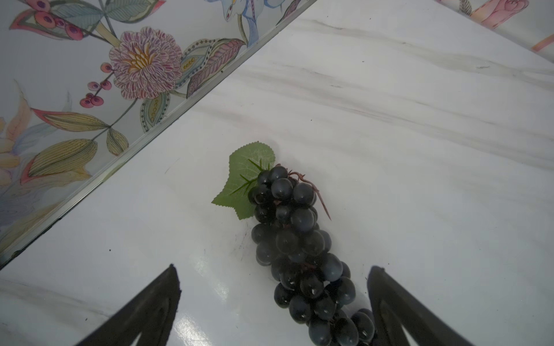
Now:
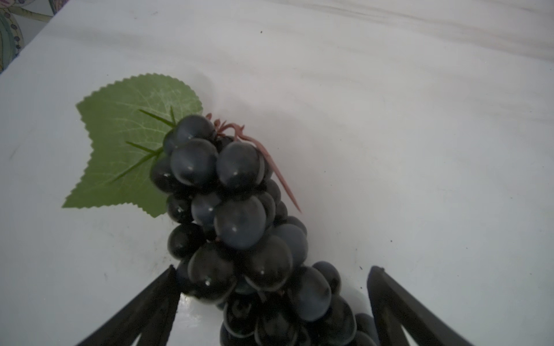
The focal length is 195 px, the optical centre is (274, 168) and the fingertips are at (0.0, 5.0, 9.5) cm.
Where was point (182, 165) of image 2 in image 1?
[277, 189]
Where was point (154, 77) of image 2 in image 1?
[257, 143]
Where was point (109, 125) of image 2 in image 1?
[236, 165]
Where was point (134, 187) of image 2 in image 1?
[237, 199]
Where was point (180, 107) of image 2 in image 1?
[264, 159]
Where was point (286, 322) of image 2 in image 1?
[318, 280]
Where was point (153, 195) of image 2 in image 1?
[243, 205]
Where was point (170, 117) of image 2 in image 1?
[259, 163]
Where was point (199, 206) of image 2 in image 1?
[280, 210]
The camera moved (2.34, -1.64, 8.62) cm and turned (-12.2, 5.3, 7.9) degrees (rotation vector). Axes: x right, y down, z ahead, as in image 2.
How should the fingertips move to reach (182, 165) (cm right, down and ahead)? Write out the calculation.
Same point in image 1: (277, 189)
Lens distortion: small
With the camera's turn undone = (277, 189) rotated by (12.2, -5.3, -7.9) degrees = (259, 148)
Parallax in x = 259 - 182 = 77 px
Pixels from centre = 259 - 274 = -15 px
Depth = (focal length * move right - pixels from centre * move ahead) / parallax = (195 * 2.34 - (-15) * 8.62) / 77 = (456.3 - (-129.3)) / 77 = 585.6 / 77 = 7.6 cm
Right of the camera = (x - centre x) * depth / focal length = (182 - 274) * 7.6 / 195 = -3.6 cm
Down from the camera = (y - centre y) * depth / focal length = (165 - 168) * 7.6 / 195 = -0.1 cm
Offset = (right, down, depth) - fingertips = (-3.6, -0.1, 7.6) - (0.0, 5.0, 9.5) = (-3.6, -5.1, -1.9) cm
Would the fingertips close on that exact spot? no
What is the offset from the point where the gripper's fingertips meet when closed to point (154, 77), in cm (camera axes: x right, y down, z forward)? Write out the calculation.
Same point in image 1: (257, 143)
Lens distortion: small
With the camera's turn undone = (257, 143) rotated by (12.2, -5.3, -7.9) degrees = (231, 102)
Parallax in x = 231 - 154 = 77 px
Pixels from centre = 231 - 274 = -43 px
Depth = (focal length * move right - pixels from centre * move ahead) / parallax = (195 * 2.34 - (-43) * 8.62) / 77 = (456.3 - (-370.66)) / 77 = 826.96 / 77 = 10.7 cm
Right of the camera ≈ -6.6 cm
Down from the camera ≈ -4.7 cm
Offset = (right, down, depth) - fingertips = (-6.6, -4.7, 10.7) - (0.0, 5.0, 9.5) = (-6.6, -9.7, 1.2) cm
Would the fingertips close on that exact spot? no
